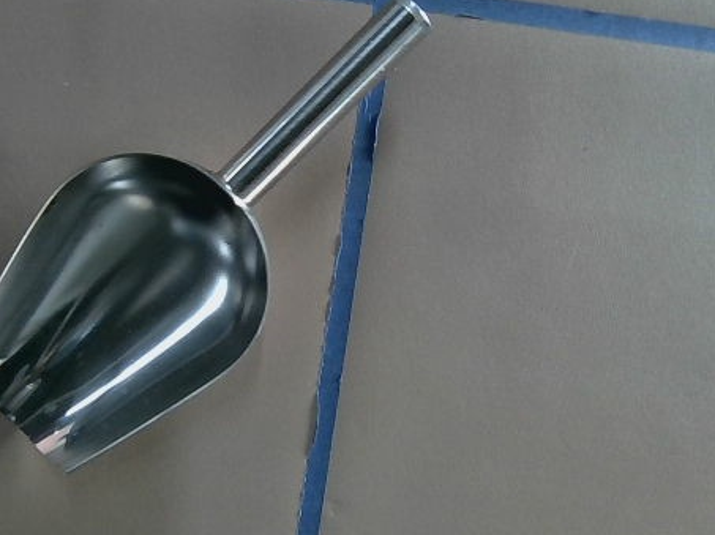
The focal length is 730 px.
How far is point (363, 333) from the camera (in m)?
0.327
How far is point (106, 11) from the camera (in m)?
0.317
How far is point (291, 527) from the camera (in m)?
0.334
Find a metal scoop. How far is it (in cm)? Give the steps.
Pixel: (130, 295)
Edge pixels: (6, 416), (417, 5)
Apparent span = √((417 - 6)² + (416 - 5)²) = 581 px
Actual span ≈ 23.9 cm
Distance from the camera = focal length · actual span / apparent span = 730 · 23.9 / 581 = 30.0 cm
